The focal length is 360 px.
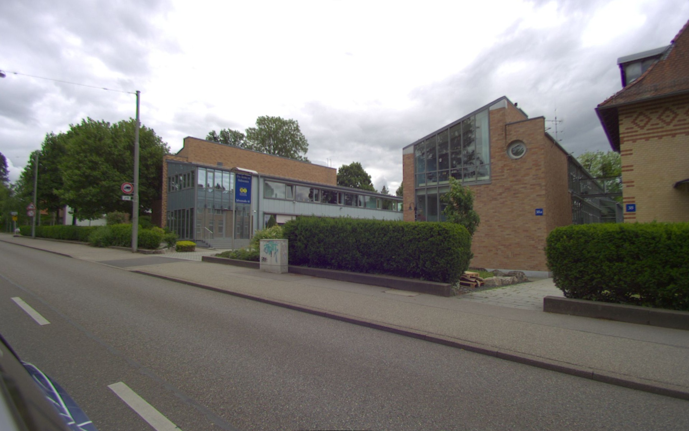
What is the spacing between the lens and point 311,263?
11.7 meters

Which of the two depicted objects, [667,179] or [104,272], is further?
[667,179]

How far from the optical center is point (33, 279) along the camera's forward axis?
9.23 metres

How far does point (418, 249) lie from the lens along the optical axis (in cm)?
892

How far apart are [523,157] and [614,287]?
11826 millimetres

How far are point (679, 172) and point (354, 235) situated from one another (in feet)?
42.0

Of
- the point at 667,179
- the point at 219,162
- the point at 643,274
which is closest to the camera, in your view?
the point at 643,274

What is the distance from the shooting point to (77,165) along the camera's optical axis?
31006mm

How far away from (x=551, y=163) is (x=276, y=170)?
94.4ft

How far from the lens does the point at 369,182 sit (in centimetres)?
6509

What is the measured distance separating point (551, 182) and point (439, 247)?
11889 millimetres

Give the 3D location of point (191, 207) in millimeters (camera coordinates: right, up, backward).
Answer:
(-11484, 542, -27842)

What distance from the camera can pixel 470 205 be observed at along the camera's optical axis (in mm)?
14057

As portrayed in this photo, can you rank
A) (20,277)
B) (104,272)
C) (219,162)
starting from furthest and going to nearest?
(219,162) → (104,272) → (20,277)

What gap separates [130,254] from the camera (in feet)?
62.6

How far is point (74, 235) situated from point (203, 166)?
1319cm

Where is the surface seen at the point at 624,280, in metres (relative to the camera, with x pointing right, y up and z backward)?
(5.06, -1.14, -6.34)

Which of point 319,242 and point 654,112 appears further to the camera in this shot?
point 654,112

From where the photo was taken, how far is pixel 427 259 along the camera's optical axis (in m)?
8.97

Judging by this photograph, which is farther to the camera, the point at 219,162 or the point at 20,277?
the point at 219,162

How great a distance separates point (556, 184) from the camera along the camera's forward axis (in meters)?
18.1

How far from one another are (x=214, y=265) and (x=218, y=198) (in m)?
16.9

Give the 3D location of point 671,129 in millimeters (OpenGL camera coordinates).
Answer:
(12562, 3109, -13538)
